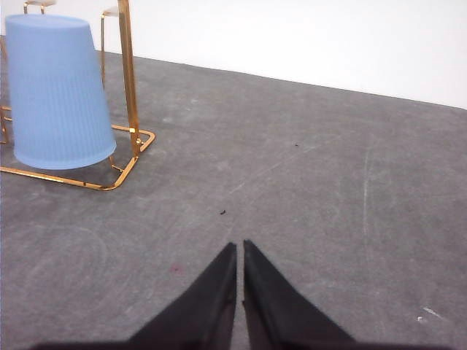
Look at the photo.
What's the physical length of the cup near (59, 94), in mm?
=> About 117 mm.
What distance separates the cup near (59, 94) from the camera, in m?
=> About 0.248 m.
